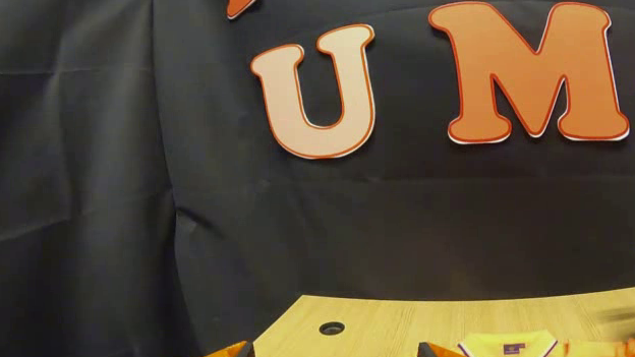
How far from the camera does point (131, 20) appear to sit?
2.508 feet

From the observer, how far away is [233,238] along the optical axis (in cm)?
85.9

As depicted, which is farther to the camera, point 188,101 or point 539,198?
point 188,101

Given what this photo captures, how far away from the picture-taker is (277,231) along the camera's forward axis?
0.839 m

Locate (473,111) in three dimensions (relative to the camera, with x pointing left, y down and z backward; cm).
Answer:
(-31.2, -16.1, -59.4)

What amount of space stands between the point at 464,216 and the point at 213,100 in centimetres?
71.1

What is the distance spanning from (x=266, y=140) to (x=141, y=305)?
0.591 m

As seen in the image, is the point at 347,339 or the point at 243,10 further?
the point at 243,10

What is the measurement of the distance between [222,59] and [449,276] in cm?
85.6

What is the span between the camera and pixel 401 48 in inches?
24.91

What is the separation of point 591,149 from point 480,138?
0.259m

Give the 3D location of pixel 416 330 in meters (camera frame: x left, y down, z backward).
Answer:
(-0.209, 0.361, -0.595)

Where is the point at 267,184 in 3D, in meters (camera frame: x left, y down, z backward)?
(0.129, 0.016, -0.827)

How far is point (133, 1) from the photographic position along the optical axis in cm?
76.4

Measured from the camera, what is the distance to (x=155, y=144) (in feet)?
2.744

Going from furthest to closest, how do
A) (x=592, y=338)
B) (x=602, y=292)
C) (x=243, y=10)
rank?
1. (x=243, y=10)
2. (x=602, y=292)
3. (x=592, y=338)

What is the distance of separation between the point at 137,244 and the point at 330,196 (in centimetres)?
51.9

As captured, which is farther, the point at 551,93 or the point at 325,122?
the point at 325,122

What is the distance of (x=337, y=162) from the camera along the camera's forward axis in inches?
29.28

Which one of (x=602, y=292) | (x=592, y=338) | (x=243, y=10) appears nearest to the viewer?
(x=592, y=338)

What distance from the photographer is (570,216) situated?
54.5cm

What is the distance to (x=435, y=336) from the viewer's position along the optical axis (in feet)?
1.825

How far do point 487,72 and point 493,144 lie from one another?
17.0cm
